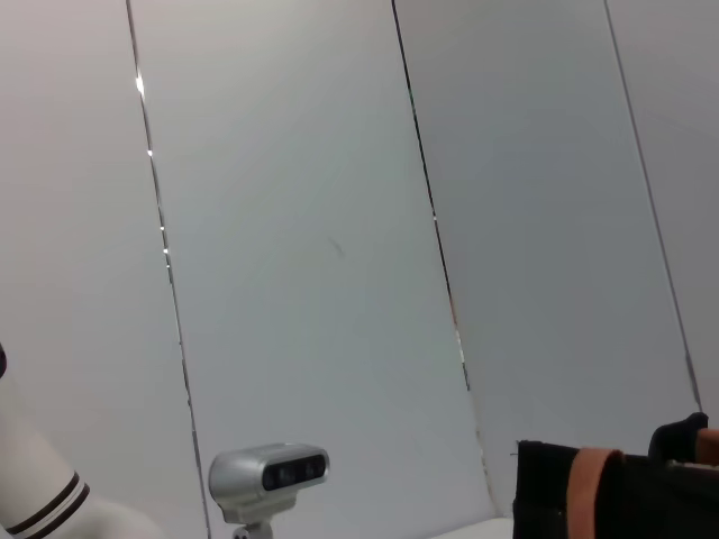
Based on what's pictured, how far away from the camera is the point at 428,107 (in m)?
0.993

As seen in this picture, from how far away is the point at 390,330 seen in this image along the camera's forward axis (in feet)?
3.144

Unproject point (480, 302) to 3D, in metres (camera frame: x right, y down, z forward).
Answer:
(0.158, 0.044, 0.947)

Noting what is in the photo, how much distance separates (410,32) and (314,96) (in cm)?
18.0

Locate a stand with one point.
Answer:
(257, 530)

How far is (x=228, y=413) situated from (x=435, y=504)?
12.53 inches

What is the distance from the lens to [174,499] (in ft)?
2.760

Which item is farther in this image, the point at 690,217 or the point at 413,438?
the point at 413,438

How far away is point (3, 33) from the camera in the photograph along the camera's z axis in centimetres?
83.5

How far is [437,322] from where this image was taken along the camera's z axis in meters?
0.981

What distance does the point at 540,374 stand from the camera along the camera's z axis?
0.873 m

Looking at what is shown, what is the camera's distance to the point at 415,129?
1.011m

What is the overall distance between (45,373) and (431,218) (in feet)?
1.811

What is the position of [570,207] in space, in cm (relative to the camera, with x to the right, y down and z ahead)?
(23.7, -7.5, 79.7)

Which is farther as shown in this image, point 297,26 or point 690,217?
point 297,26

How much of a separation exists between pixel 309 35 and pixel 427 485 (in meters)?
0.656

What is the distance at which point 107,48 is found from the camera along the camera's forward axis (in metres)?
0.871
